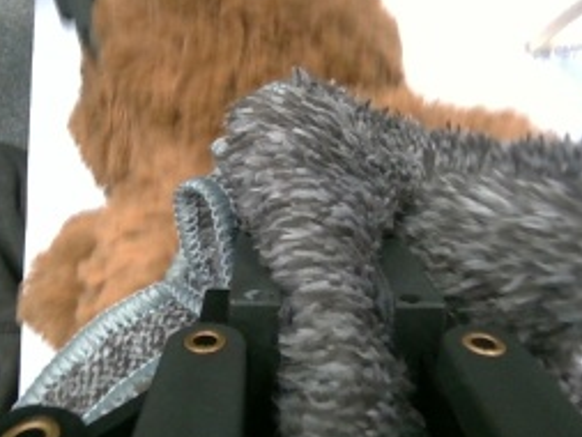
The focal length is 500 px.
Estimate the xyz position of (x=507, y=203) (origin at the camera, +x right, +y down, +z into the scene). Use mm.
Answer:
(43, -3, 103)

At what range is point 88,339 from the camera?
101 mm

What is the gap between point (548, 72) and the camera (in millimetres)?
303

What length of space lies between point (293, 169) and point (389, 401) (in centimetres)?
4.5

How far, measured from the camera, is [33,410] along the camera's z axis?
0.060 meters

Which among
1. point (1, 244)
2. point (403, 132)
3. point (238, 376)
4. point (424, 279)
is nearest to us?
point (238, 376)

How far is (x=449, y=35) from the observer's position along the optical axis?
314 mm

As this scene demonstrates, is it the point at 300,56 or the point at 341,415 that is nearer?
the point at 341,415

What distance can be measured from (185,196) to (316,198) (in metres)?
0.041

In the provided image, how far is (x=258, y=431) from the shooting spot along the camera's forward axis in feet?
0.240

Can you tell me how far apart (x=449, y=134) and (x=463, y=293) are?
1.86 inches

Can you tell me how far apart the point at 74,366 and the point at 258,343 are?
44mm

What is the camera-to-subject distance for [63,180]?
0.251 meters

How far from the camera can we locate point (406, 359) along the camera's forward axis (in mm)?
79

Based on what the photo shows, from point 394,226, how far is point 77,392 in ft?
0.236

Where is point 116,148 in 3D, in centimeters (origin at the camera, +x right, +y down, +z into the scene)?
(-6.5, -2.6, 18.2)

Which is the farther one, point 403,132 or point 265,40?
point 265,40

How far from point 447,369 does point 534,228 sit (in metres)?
0.041

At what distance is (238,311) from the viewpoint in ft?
0.249

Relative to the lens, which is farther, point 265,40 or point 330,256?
point 265,40

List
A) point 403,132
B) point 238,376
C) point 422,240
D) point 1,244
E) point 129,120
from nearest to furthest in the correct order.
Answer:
point 238,376
point 422,240
point 403,132
point 129,120
point 1,244

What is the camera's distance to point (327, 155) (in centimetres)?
10.1

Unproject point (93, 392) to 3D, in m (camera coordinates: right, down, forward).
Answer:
(-0.037, 0.032, 0.091)
